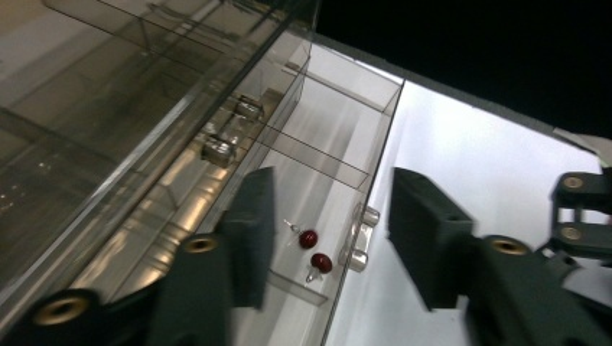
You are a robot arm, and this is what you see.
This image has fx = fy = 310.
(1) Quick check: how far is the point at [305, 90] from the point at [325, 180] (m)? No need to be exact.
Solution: 0.09 metres.
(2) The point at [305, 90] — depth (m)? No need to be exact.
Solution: 0.27 metres.
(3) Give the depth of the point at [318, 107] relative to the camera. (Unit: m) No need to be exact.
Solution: 0.26 metres.
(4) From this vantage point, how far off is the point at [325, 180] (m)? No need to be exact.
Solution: 0.23 metres.
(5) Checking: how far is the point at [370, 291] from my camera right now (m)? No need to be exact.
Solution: 0.19 metres.
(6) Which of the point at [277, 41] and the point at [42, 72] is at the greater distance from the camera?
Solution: The point at [42, 72].
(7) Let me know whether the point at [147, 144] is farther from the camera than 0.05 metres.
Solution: Yes.
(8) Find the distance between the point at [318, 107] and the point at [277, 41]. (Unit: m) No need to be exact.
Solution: 0.12 metres.
